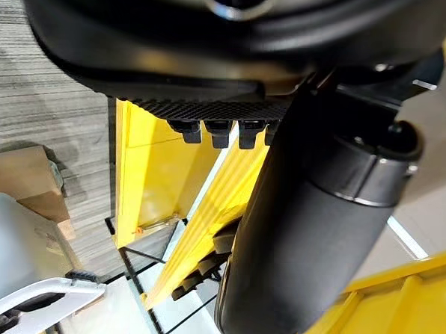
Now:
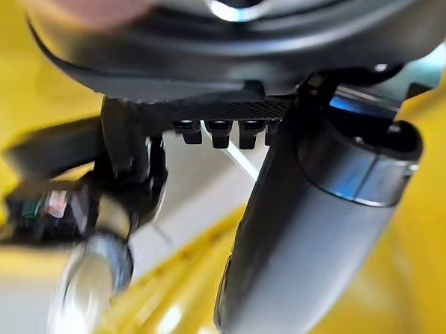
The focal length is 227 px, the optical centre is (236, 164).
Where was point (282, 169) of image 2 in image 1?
on the gripper
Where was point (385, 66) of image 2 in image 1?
on the gripper
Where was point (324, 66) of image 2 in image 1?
on the gripper
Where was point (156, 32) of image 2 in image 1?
on the gripper
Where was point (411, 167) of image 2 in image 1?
on the gripper
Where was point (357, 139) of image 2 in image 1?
on the gripper
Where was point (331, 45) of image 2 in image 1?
on the gripper
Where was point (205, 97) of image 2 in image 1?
on the gripper
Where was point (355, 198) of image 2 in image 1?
on the gripper
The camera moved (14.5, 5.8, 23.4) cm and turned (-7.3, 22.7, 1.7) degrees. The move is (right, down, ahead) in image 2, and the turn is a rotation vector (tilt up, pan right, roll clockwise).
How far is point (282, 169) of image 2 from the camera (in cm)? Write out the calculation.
Match in image 1: it moves with the camera, so can't triangulate
Depth by eye ≈ 6.1 cm
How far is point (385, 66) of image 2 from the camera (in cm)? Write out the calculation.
Match in image 1: it moves with the camera, so can't triangulate
Depth by eye ≈ 4.9 cm
